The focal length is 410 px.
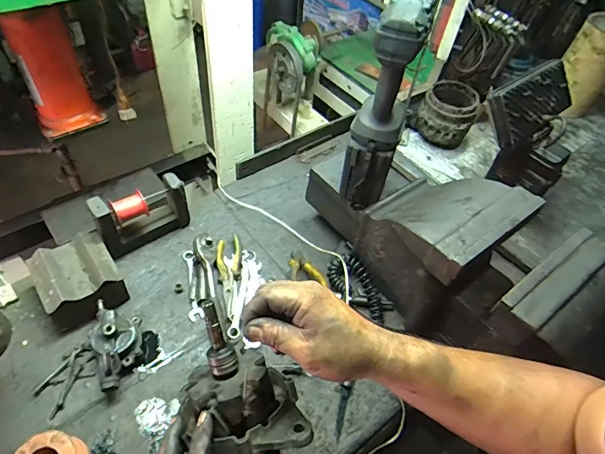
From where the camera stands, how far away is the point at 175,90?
118.9 centimetres

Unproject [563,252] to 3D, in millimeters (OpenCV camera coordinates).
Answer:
(338, 33, 540)

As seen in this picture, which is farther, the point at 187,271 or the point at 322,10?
the point at 322,10

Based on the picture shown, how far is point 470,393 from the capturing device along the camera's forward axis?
15.15 inches

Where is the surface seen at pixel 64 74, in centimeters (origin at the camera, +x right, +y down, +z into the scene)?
(-45.5, -29.1, 77.8)

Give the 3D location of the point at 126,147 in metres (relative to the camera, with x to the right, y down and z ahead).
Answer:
(-1.075, -0.483, 2.502)

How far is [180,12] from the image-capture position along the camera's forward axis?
40.49 inches

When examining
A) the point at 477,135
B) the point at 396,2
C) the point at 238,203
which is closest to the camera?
the point at 396,2

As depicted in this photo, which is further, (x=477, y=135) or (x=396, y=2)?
(x=477, y=135)

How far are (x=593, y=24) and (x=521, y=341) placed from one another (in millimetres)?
976

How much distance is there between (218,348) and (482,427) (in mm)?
275

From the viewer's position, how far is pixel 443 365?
386 mm

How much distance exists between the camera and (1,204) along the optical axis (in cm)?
201.7

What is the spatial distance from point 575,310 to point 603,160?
779mm

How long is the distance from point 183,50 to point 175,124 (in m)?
0.240

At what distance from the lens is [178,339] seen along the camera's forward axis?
71.4cm

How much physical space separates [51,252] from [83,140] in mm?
1800

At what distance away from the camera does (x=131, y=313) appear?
2.423 ft

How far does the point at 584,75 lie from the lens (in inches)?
44.90

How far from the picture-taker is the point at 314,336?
1.211 ft

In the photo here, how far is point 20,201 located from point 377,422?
2133mm

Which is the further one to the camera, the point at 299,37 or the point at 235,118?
the point at 299,37

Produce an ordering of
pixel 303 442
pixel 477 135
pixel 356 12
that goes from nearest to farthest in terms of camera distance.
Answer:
pixel 303 442 → pixel 477 135 → pixel 356 12
